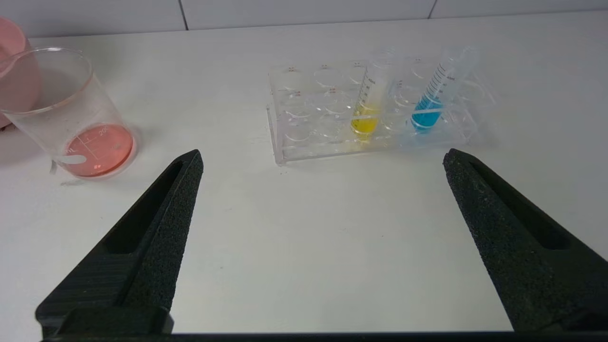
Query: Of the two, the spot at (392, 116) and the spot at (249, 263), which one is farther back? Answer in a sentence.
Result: Of the pair the spot at (392, 116) and the spot at (249, 263), the one farther out is the spot at (392, 116).
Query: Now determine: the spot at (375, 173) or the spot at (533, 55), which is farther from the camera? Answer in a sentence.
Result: Between the spot at (375, 173) and the spot at (533, 55), the one lying at greater depth is the spot at (533, 55).
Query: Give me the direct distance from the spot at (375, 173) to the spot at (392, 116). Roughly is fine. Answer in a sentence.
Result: The distance of the spot at (375, 173) from the spot at (392, 116) is about 83 millimetres.
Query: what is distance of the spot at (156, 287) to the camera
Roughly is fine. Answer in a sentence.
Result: The spot at (156, 287) is at a depth of 77 millimetres.
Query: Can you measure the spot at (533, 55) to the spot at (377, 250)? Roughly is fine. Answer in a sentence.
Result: The spot at (533, 55) and the spot at (377, 250) sit about 453 millimetres from each other.
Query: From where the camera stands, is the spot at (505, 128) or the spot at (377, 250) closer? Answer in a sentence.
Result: Between the spot at (505, 128) and the spot at (377, 250), the one closer to the camera is the spot at (377, 250).
